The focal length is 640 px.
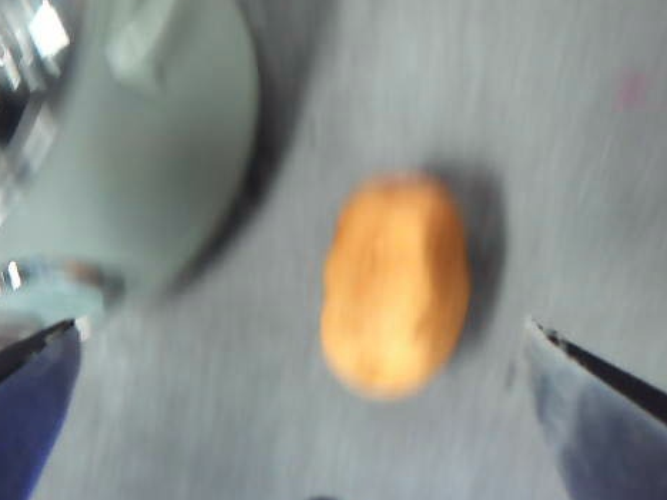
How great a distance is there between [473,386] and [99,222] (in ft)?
0.61

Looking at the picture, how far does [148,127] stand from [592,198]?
0.647ft

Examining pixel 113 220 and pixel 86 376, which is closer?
pixel 113 220

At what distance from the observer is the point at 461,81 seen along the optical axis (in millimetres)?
317

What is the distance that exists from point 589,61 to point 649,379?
0.14 m

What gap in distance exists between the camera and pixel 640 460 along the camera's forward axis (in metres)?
0.10

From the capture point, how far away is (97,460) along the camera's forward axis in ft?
1.32

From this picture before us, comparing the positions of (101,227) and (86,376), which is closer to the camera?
(101,227)

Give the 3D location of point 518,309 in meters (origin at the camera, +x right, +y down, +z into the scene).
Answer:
(0.081, 0.026, 0.286)

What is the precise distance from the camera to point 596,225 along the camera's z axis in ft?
0.90

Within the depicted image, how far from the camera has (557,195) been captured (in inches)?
11.20

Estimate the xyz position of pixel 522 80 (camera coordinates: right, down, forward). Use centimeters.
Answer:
(8.9, -8.0, 30.1)

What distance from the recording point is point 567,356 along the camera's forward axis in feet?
0.39

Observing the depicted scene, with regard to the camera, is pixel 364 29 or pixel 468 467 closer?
pixel 468 467

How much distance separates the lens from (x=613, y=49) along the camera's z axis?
0.28m

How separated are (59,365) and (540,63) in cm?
25.8

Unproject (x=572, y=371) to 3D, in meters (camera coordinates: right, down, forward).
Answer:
(0.042, 0.021, 0.116)

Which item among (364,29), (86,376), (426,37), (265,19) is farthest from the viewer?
(86,376)

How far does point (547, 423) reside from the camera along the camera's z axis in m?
0.13

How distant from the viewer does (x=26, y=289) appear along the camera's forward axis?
29.6cm

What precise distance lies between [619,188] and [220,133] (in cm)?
18.7

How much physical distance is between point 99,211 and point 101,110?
0.05 metres

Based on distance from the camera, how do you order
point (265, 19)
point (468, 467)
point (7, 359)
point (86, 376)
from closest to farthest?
1. point (7, 359)
2. point (468, 467)
3. point (265, 19)
4. point (86, 376)
